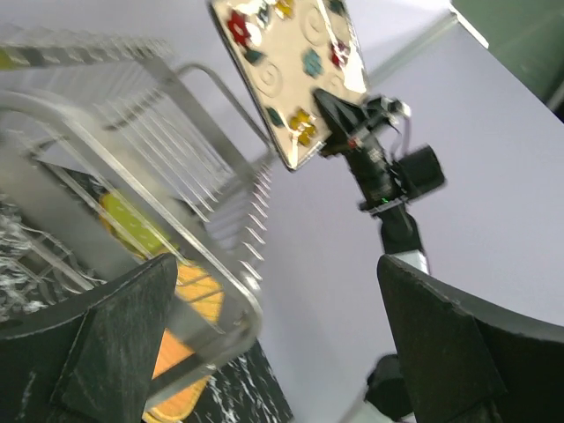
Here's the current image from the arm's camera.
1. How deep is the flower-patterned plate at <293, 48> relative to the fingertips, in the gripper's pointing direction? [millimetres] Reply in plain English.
The gripper's remaining advance to be level with the flower-patterned plate at <293, 48> is 350 millimetres.
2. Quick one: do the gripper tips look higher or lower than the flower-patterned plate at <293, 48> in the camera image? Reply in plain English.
In the camera image, the gripper tips appear lower than the flower-patterned plate at <293, 48>.
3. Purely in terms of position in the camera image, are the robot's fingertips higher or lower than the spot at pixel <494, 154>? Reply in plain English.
In the camera image, the robot's fingertips appear lower than the spot at pixel <494, 154>.
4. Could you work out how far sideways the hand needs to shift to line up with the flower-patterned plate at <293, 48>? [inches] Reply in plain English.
The lateral offset of the flower-patterned plate at <293, 48> from the gripper fingertips is 0.5 inches right.
